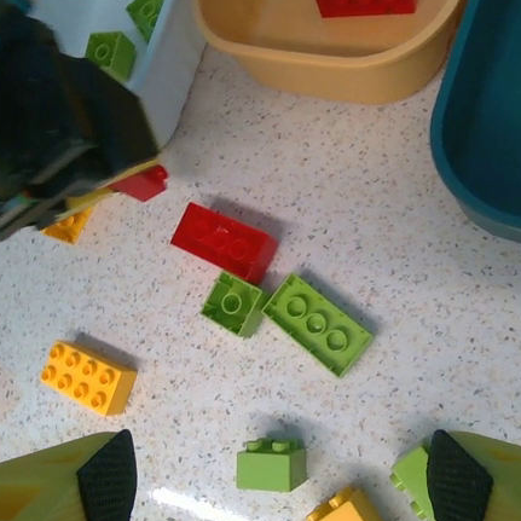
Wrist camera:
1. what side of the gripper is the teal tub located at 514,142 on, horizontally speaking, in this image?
right
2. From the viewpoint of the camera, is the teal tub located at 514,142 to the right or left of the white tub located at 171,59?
right
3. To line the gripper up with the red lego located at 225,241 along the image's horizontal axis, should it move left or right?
left
